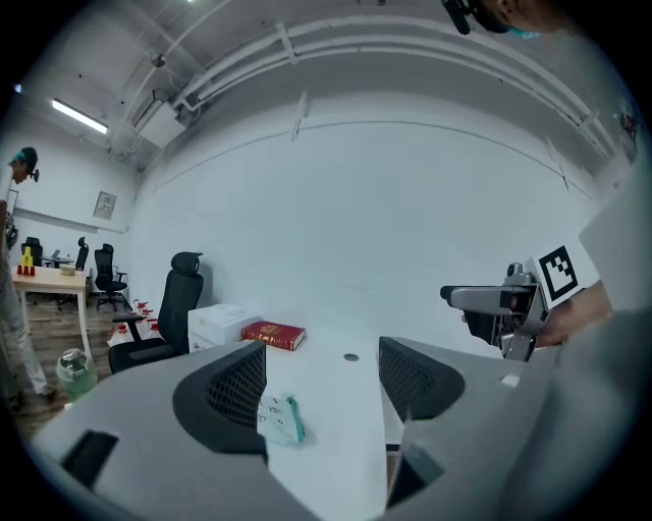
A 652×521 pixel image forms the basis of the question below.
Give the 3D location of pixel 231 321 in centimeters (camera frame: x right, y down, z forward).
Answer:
(-45.3, 28.5, 66.3)

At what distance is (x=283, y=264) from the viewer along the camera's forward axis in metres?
0.875

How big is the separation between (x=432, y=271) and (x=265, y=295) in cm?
93.0

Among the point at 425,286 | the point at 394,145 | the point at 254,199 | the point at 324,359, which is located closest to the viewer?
the point at 324,359

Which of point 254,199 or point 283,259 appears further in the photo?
point 254,199

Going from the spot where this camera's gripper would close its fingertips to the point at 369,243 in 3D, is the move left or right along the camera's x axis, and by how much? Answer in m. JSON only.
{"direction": "right", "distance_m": 0.220}

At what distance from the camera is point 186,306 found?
781 millimetres

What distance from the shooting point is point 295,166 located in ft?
3.047

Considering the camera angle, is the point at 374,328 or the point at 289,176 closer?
the point at 374,328

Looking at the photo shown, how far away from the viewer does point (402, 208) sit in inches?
29.40

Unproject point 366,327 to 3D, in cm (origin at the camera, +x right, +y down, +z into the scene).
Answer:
(21.0, 32.7, 73.6)

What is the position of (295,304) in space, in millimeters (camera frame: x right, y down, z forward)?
(-160, 234, 833)

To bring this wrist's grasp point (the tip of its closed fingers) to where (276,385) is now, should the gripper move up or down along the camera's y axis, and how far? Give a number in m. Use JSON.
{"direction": "down", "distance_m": 0.333}

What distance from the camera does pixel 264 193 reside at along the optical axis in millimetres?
966

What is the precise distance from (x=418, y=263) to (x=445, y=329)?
378 mm

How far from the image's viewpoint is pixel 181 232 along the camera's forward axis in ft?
3.922

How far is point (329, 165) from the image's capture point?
34.29 inches

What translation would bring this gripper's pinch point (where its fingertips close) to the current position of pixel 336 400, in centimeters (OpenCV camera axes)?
(2.6, 34.6, 24.9)

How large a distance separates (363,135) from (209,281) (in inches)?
59.60

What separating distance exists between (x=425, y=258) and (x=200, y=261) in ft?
5.149

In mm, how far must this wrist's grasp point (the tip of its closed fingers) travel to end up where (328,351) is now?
667

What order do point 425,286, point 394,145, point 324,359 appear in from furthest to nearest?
point 394,145 > point 425,286 > point 324,359

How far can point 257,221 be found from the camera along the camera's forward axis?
954 millimetres

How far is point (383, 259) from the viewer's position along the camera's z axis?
74.8 centimetres

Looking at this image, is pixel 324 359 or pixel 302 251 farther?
pixel 302 251

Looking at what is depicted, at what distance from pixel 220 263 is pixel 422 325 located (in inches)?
52.21

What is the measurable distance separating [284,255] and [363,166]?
70.8 cm
